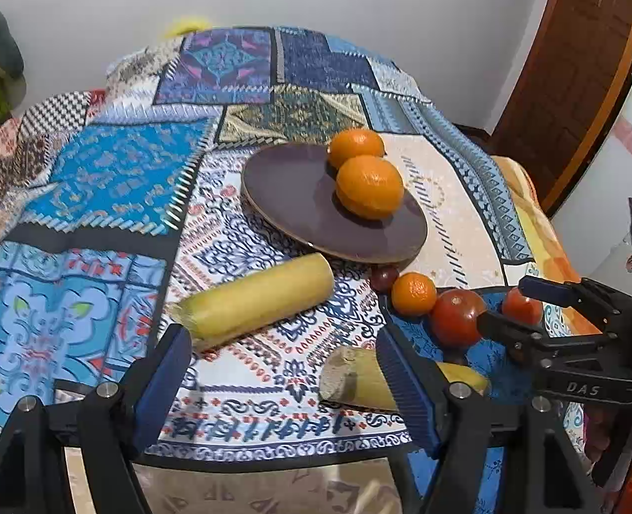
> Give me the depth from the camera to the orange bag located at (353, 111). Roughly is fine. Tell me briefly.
There isn't an orange bag in this view.
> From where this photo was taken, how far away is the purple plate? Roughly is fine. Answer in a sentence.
The distance between the lens and the purple plate is 12 in.
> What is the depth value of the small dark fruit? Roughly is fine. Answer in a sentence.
The camera depth at the small dark fruit is 10 in.
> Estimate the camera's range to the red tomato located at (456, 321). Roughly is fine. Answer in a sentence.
From where the picture was taken, the red tomato located at (456, 321) is about 8 in away.
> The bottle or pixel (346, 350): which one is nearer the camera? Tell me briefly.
The camera can't see the bottle from here.
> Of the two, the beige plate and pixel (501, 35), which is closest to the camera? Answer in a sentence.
I can't answer that: there isn't a beige plate in the photo.
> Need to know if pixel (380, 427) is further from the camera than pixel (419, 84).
No.
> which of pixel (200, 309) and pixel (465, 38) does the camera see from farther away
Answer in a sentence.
Given pixel (200, 309) and pixel (465, 38), the farther one from the lens is pixel (465, 38).
